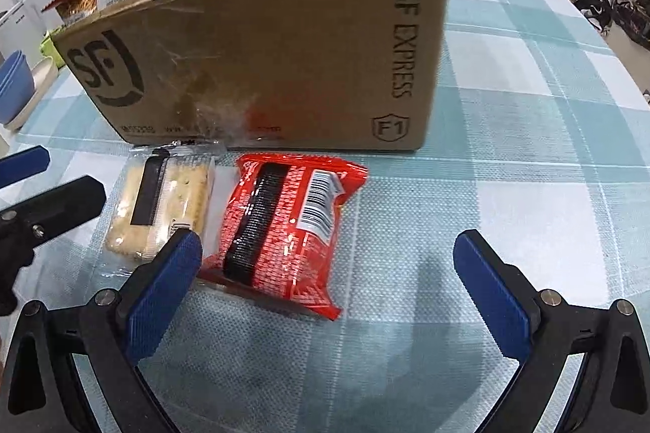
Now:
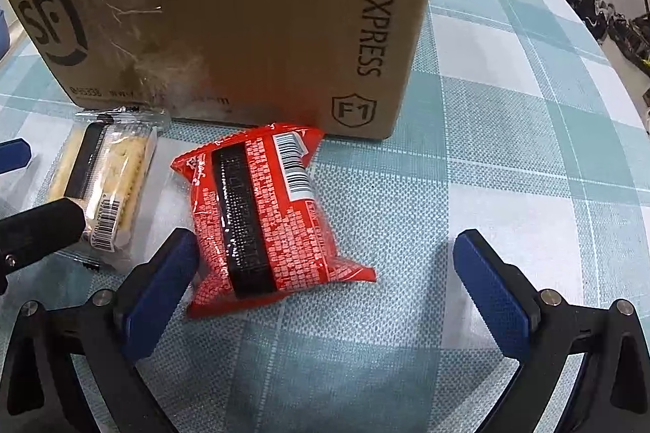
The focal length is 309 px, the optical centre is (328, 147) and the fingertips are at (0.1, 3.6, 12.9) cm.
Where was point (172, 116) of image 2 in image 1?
[227, 145]
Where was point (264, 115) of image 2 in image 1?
[313, 138]
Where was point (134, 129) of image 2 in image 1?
[194, 160]
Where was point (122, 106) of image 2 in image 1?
[177, 141]
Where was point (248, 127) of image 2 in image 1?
[300, 150]
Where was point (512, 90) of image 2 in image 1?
[523, 93]
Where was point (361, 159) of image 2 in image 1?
[399, 168]
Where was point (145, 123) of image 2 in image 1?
[204, 154]
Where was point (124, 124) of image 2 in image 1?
[182, 156]
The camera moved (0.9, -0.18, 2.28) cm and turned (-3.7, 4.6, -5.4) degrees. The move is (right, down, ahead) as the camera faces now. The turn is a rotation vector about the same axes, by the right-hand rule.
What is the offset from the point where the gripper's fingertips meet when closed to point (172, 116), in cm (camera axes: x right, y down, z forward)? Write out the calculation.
Same point in image 1: (227, 145)
Lens distortion: too large to triangulate
Depth by eye ≈ 14.6 cm
Right of the camera ≈ -8.2 cm
Down from the camera ≈ -1.7 cm
From the fingertips = (right, down, depth) - fingertips = (-8.2, -1.7, 14.6) - (0.1, 3.6, 12.9) = (-8.3, -5.3, 1.7) cm
Between the fingers? no
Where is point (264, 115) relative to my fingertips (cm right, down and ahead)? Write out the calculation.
Same point in image 1: (313, 138)
Lens distortion: small
Without the rotation = (313, 138) rotated by (3.7, -4.6, 5.4) degrees = (290, 115)
Shift in x = 290 - 264 = 26 px
Pixels from centre = 290 - 328 = -38 px
Depth = (focal length * move right - pixels from centre * move ahead) / shift = (309 * 0.9 - (-38) * 2.28) / 26 = (278.1 - (-86.64)) / 26 = 364.74 / 26 = 14.0 cm
Right of the camera = (x - centre x) * depth / focal length = (264 - 328) * 14.0 / 309 = -2.9 cm
Down from the camera = (y - centre y) * depth / focal length = (115 - 147) * 14.0 / 309 = -1.4 cm
From the fingertips = (right, down, depth) - fingertips = (-2.9, -1.4, 14.0) - (0.1, 3.6, 12.9) = (-3.0, -5.0, 1.1) cm
Between the fingers? no
